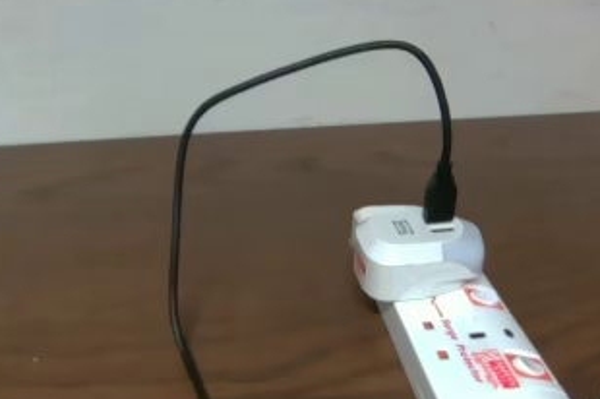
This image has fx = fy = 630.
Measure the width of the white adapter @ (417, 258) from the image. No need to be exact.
68 mm
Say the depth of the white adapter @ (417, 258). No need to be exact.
334 mm
